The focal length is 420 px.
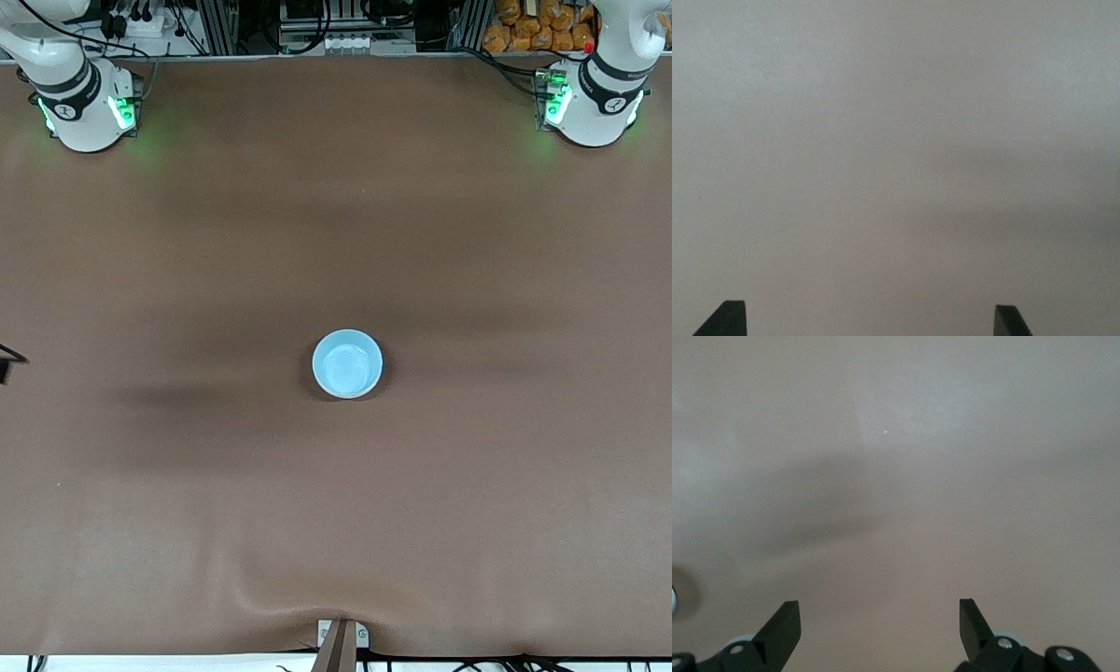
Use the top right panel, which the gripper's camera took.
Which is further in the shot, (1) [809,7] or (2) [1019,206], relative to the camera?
(2) [1019,206]

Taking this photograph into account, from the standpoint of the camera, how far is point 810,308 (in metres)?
0.651

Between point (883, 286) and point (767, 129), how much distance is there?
29.4 centimetres

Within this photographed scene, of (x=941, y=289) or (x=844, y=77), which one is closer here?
(x=844, y=77)

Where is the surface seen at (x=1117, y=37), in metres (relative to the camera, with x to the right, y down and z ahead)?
(0.323, -0.191, 0.611)

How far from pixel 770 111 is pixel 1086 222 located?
1.660 feet

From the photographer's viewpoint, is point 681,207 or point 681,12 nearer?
point 681,12

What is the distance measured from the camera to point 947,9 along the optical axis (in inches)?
23.46

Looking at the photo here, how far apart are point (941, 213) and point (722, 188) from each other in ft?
1.071

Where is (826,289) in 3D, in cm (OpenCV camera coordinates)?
(-10.8, 18.6, 64.8)

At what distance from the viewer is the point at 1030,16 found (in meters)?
0.602

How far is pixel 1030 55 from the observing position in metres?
0.610

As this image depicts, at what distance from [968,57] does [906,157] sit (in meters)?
0.170

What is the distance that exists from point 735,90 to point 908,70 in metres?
0.249

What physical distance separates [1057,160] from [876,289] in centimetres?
33.8

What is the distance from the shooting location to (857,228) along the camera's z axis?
2.088 ft

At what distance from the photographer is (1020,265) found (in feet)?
2.147

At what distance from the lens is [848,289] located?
0.649 metres

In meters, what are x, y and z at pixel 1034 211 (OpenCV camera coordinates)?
(0.212, 0.067, 0.643)

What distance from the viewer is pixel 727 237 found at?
2.068ft

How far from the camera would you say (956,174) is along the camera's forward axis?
24.84 inches
